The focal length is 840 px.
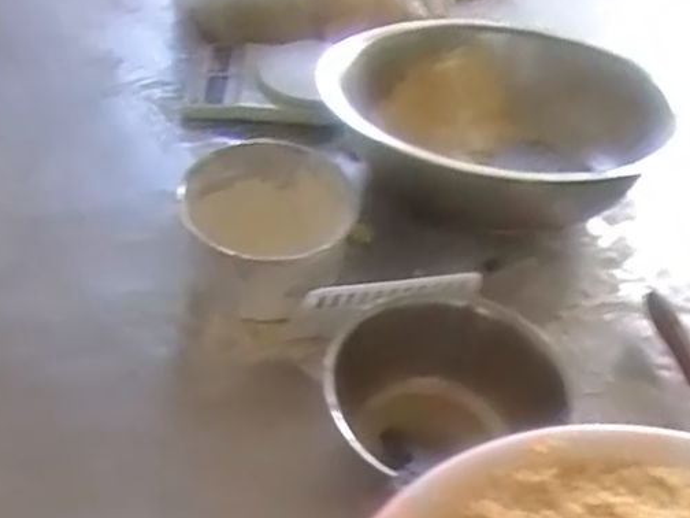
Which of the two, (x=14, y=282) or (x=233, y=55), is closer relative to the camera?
(x=14, y=282)

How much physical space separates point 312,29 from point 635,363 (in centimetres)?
58.6

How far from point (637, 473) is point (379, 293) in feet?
0.772

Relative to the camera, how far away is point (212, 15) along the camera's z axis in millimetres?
1050

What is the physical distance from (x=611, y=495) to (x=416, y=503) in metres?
0.117

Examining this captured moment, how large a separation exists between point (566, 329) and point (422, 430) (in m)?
0.168

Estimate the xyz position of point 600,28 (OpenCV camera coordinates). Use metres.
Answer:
(0.474, -0.427, 1.600)

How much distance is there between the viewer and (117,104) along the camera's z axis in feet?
3.110

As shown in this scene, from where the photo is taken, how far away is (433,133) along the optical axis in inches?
38.14

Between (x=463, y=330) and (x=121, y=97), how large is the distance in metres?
0.520

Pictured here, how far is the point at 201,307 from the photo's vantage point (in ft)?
2.367

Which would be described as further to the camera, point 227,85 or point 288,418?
point 227,85

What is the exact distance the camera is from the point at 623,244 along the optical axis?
855 mm

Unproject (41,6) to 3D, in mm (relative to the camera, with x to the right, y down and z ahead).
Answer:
(-391, -324, 1089)

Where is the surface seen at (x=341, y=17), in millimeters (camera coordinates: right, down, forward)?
(-5, -303, 1074)

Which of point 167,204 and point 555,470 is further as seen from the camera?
point 167,204

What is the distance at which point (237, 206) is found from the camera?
0.773 meters

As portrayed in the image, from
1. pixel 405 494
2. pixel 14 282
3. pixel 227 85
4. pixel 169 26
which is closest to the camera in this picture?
pixel 405 494

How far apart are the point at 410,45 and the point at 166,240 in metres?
0.373

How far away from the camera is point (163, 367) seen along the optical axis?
27.05 inches

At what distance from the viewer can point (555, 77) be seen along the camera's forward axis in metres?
0.915

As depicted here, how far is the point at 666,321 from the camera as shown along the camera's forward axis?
72.0 cm

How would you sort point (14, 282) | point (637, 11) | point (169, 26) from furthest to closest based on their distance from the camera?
1. point (637, 11)
2. point (169, 26)
3. point (14, 282)
